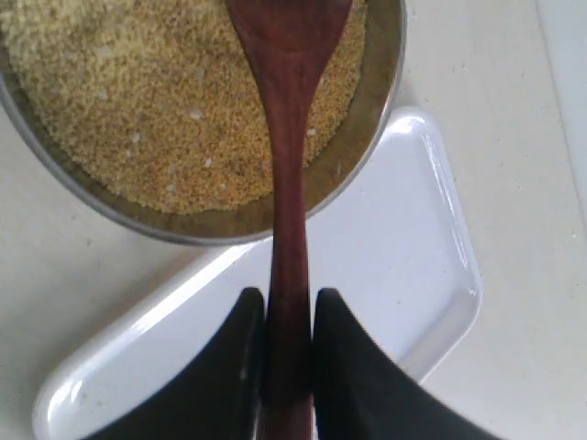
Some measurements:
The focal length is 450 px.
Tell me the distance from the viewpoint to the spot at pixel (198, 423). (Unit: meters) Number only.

0.062

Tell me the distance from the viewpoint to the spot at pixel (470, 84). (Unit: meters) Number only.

0.305

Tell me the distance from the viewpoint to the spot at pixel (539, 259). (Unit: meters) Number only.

0.411

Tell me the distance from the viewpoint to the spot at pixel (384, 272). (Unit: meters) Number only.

0.295

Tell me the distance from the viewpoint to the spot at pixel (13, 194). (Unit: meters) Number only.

0.172

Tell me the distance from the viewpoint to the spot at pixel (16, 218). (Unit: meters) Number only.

0.174

